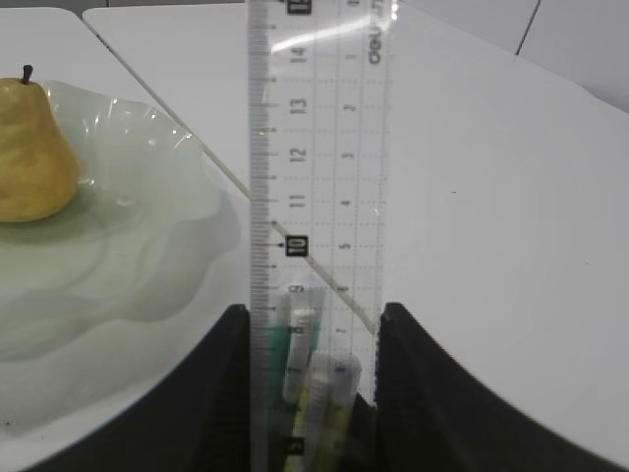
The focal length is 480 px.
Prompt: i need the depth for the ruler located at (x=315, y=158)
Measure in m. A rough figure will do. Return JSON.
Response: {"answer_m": 0.10}

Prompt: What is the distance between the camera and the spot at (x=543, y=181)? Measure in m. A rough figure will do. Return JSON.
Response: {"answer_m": 0.48}

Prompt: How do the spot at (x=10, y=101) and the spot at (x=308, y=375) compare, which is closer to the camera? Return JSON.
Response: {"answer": "spot at (x=308, y=375)"}

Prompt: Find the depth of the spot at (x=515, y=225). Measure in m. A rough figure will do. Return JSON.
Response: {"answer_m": 0.41}

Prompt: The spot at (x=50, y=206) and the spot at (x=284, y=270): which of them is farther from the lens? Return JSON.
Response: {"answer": "spot at (x=50, y=206)"}

